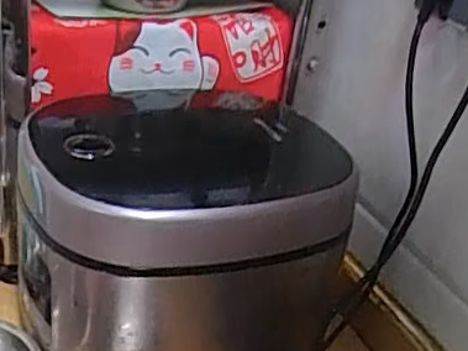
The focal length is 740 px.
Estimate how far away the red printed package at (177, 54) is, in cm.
77.9
